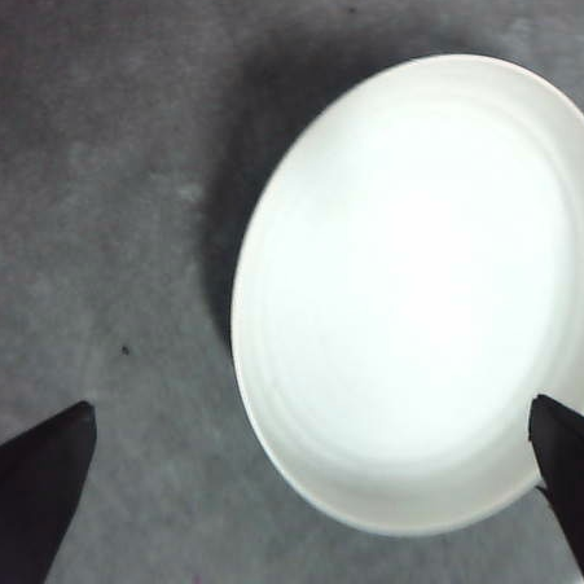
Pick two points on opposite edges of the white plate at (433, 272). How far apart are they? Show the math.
Real size ≈ 20.2 cm
Edge pixels: (323, 510), (539, 78)
Size in pixels = √((539 - 323)² + (510 - 78)²) = 483 px
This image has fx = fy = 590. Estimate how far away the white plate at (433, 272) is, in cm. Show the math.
Distance = focal length · real size / size in pixels = 590 · 20.2 / 483 = 24.7 cm
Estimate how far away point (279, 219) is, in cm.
23.3
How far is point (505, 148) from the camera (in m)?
0.27
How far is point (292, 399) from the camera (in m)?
0.26
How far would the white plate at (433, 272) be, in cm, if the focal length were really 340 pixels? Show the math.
Distance = focal length · real size / size in pixels = 340 · 20.2 / 483 = 14.2 cm
